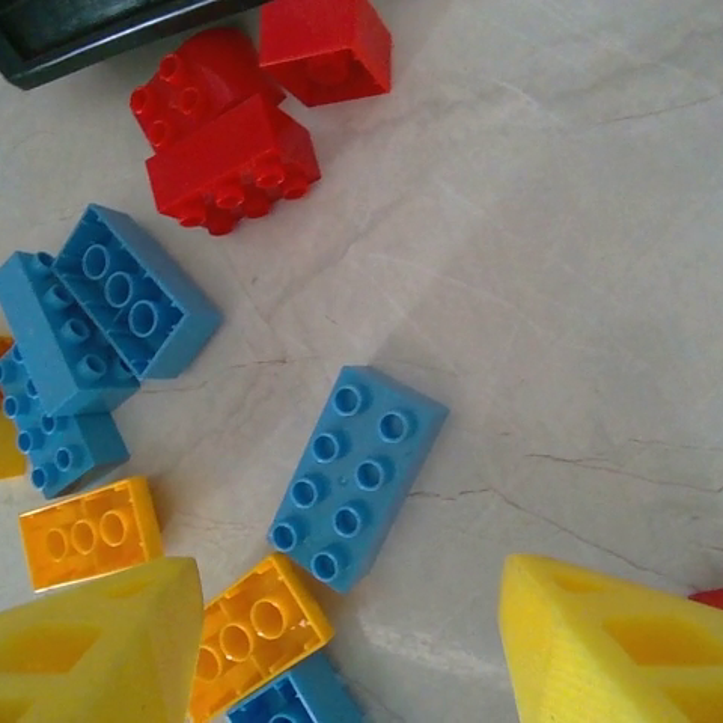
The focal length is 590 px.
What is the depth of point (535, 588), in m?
0.077
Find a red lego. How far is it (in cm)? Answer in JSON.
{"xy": [324, 48], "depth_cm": 17.0}
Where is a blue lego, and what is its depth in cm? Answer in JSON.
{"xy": [378, 428], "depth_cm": 16.9}
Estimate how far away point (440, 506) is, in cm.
18.6
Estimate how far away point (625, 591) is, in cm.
7.6
